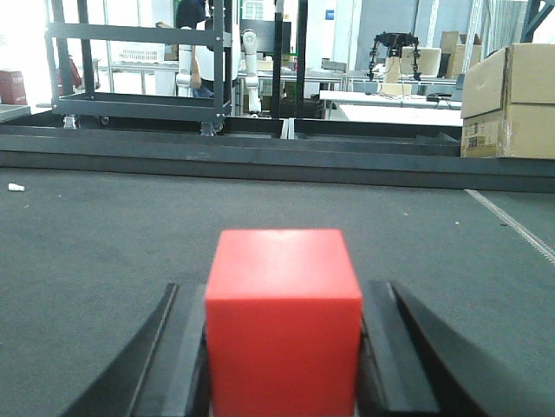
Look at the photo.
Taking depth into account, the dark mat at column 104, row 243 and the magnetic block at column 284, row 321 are 67.3 cm apart.
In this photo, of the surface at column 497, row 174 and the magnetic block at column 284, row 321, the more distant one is the surface at column 497, row 174.
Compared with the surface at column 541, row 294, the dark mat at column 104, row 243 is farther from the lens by 9.5 cm.
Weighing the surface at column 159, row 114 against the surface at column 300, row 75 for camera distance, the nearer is the surface at column 159, row 114.
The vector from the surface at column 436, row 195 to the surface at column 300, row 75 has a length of 120.0 cm.
